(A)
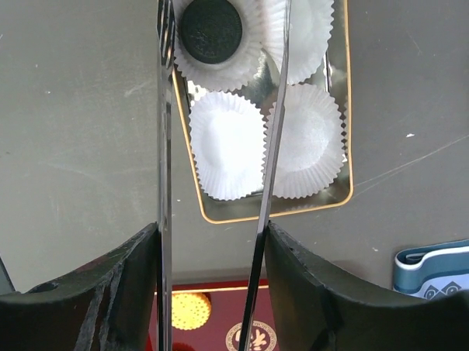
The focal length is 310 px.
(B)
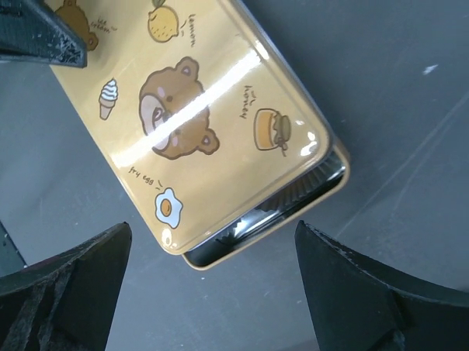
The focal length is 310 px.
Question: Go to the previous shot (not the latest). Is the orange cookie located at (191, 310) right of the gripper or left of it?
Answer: left

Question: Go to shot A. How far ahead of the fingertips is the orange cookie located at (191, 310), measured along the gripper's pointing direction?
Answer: 2.3 centimetres

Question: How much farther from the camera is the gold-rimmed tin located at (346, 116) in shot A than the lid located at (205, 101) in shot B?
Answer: 5.0 centimetres

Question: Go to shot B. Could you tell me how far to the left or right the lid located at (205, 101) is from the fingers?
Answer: left 0.4 centimetres

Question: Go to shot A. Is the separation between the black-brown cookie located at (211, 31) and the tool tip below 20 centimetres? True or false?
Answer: true

